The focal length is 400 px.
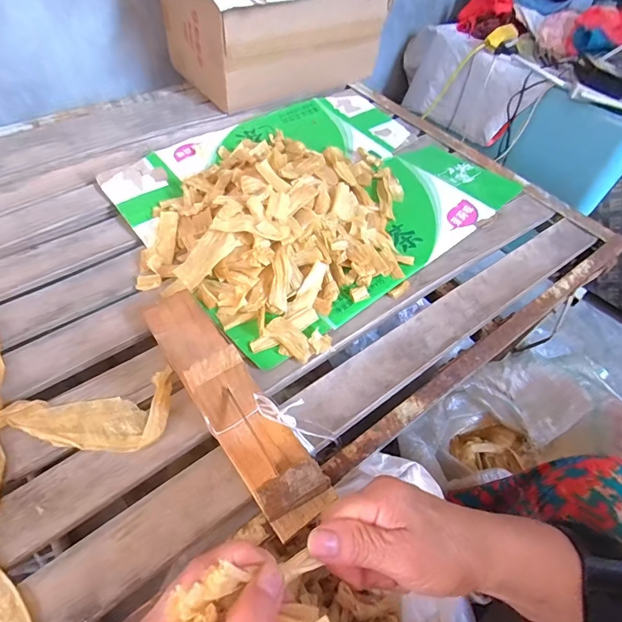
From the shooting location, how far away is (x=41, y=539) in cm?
32.9

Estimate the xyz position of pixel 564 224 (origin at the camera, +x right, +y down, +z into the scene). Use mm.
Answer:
(392, -133, 617)

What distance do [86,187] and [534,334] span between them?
0.999m

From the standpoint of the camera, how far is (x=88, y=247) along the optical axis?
52.7 centimetres

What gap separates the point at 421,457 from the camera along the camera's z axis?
1.921ft

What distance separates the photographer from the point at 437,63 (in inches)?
43.08

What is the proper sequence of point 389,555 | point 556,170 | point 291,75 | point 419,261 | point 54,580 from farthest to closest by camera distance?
point 556,170 > point 291,75 > point 419,261 > point 54,580 > point 389,555

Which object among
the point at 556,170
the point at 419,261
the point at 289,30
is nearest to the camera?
the point at 419,261

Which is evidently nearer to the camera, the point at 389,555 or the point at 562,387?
the point at 389,555

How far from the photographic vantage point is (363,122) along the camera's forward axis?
73.8 centimetres

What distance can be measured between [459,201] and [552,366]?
28.9 cm

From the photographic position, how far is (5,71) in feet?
2.239

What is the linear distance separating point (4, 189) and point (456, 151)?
2.383ft

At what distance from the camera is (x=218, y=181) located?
0.549 m

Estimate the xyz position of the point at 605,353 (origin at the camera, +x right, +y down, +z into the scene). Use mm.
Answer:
(740, 107, 1002)

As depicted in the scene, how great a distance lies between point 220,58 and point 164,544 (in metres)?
0.701

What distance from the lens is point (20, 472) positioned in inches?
14.30

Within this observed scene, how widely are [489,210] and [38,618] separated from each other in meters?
0.680

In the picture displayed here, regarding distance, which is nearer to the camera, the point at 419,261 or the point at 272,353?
the point at 272,353

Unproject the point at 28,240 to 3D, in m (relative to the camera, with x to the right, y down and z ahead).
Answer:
(-0.369, -0.092, 0.518)

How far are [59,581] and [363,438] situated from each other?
28.0 cm

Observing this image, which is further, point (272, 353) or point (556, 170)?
point (556, 170)

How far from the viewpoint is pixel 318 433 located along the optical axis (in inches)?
15.14
